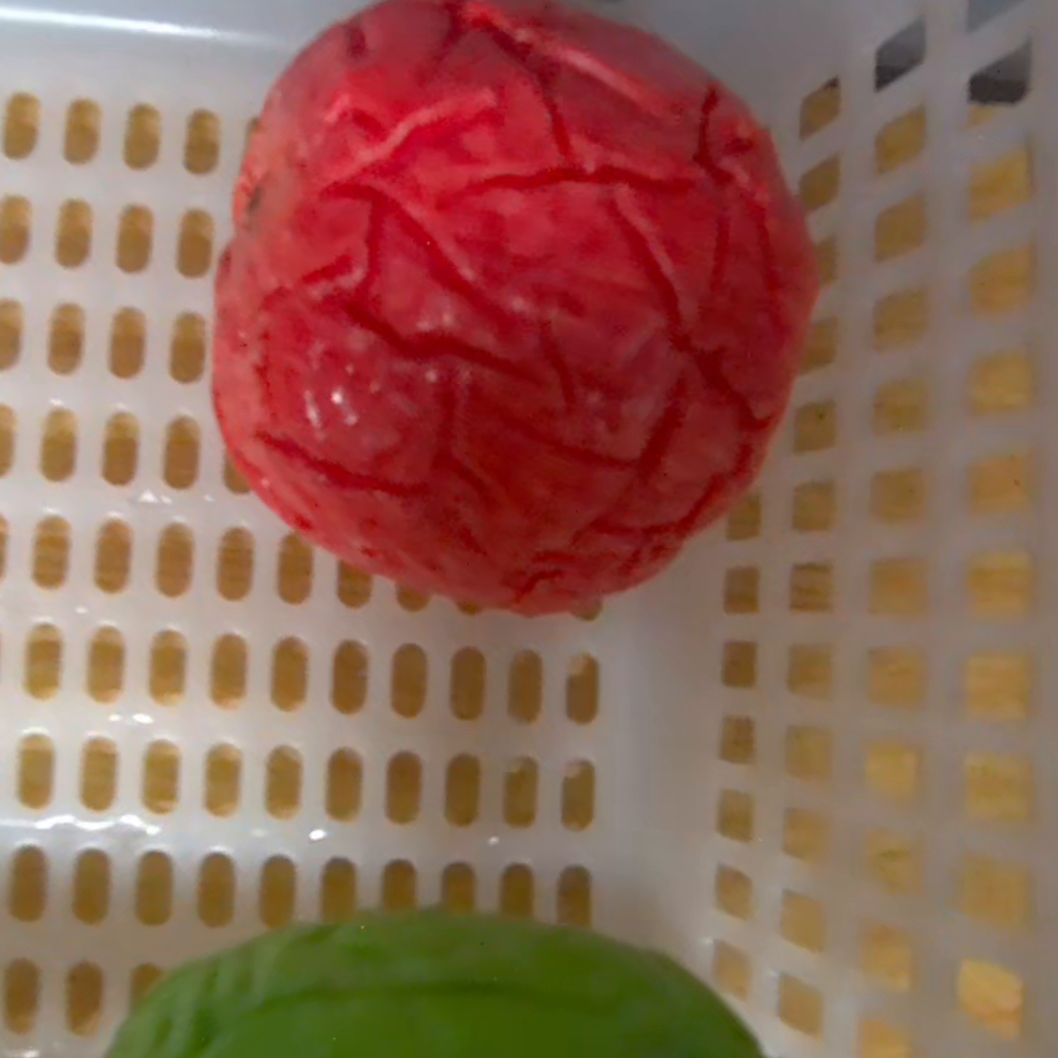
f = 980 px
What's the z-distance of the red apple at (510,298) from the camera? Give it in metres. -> 0.092
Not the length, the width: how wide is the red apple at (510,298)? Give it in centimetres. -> 5.9
